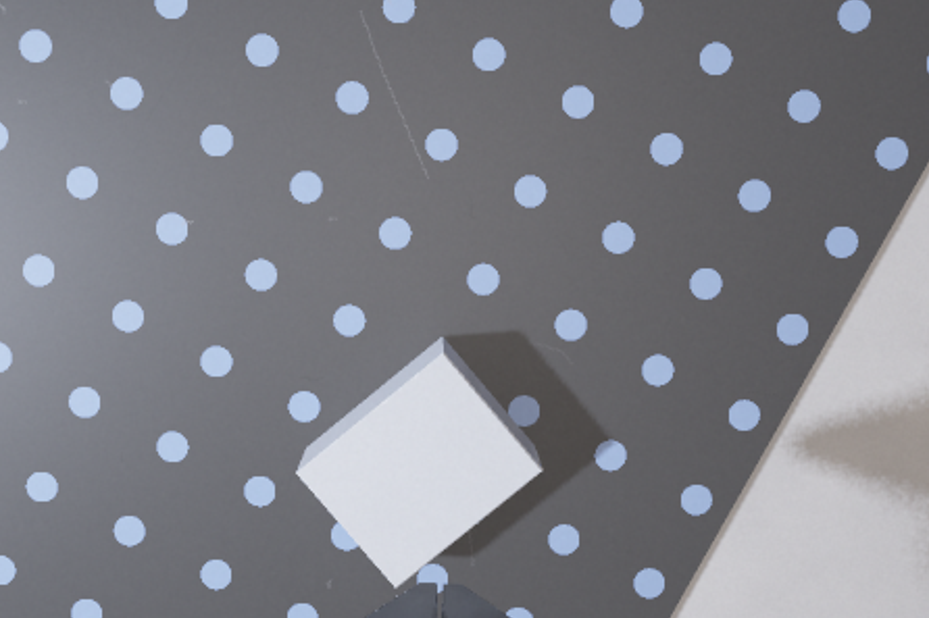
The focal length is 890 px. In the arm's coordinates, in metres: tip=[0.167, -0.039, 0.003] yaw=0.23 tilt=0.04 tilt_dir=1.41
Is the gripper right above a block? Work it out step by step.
Block: pixel (419, 462)
Going straight down, the gripper lands at: (437, 478)
Gap right in the image: about -0.004 m
Gap up in the image: about 0.004 m
Image right, in the arm's axes = (cos(yaw), sin(yaw)) = (cos(0.23), sin(0.23)) = (0.974, 0.228)
Image up, in the arm's axes = (-sin(yaw), cos(yaw)) = (-0.228, 0.974)
Move = gap right * image right + gap up * image up = -0.004 * (0.974, 0.228) + 0.004 * (-0.228, 0.974) = (-0.005, 0.003) m
Target = tip + move = (0.167, -0.039) + (-0.005, 0.003) = (0.162, -0.036) m
Length of the move = sqrt((-0.005)^2 + 0.003^2) = 0.006 m
Lined up (within 0.02 m)? 0.006 < 0.02, so yes
